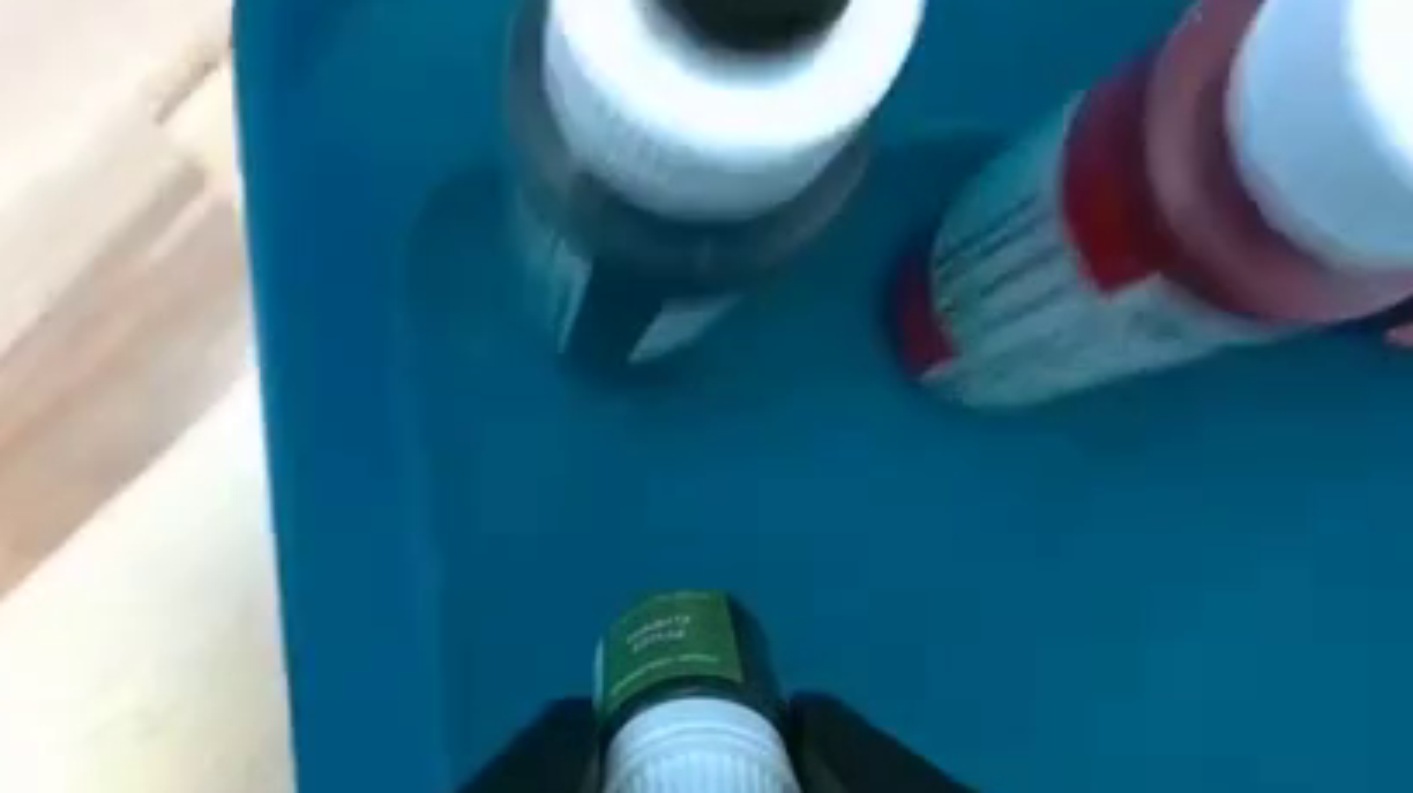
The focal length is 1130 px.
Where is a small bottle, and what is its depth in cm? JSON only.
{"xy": [1272, 178], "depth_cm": 9.1}
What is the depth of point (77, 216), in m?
0.170
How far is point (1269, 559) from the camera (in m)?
0.186
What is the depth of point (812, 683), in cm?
18.1
